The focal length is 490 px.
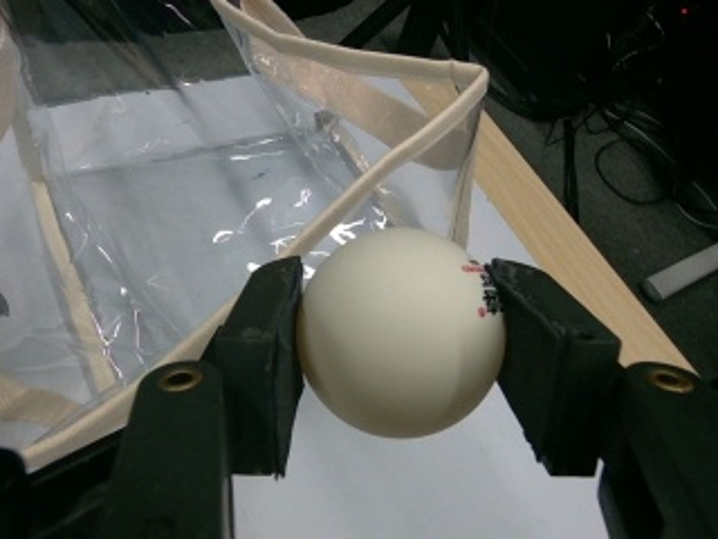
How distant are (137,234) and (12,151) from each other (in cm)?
11.3

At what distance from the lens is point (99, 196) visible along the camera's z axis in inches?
13.94

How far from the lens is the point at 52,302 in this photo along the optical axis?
308 mm

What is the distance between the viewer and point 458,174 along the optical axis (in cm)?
25.7

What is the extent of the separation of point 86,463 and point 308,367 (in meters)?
0.037

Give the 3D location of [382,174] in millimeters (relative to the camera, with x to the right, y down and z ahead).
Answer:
(9, -35, 181)

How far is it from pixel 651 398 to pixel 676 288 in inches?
60.09

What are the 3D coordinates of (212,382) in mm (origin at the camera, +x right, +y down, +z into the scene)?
(-20, 16, 67)

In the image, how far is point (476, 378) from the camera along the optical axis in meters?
0.083

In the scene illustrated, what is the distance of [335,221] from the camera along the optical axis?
17.3 cm

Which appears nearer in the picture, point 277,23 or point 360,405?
point 360,405

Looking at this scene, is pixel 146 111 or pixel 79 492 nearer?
pixel 79 492

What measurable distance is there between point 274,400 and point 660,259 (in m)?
1.619

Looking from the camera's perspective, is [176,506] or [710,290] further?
[710,290]

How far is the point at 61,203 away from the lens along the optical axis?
339mm

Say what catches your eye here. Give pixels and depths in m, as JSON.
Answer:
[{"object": "white ball", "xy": [400, 333], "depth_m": 0.081}]

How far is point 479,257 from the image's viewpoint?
0.415 meters

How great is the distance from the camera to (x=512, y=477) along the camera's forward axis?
12.82 inches
